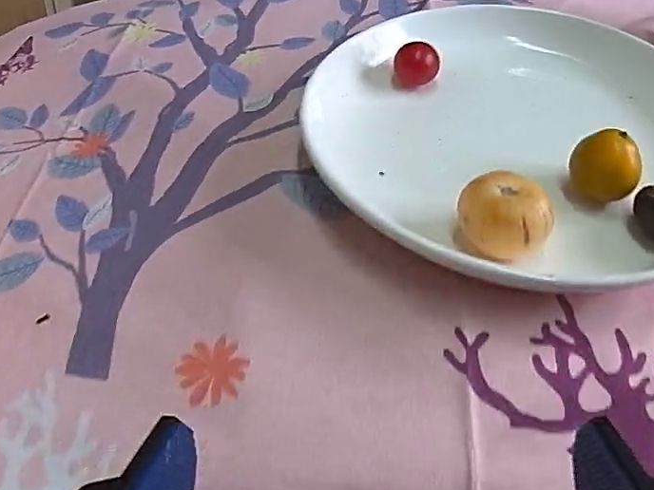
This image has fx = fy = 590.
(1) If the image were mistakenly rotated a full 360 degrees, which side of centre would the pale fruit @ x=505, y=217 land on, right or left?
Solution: right
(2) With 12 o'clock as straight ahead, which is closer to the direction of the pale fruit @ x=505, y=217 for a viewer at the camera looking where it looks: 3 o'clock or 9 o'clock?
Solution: 3 o'clock
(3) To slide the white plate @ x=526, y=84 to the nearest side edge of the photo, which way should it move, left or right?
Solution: right
